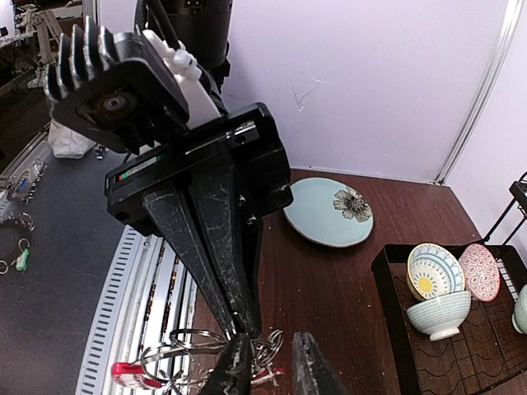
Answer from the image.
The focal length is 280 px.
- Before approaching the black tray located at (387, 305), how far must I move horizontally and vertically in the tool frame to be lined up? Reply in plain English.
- It's 19.3 centimetres right and 23.6 centimetres down.
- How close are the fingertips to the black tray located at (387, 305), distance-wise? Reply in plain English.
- Something like 38.4 centimetres.
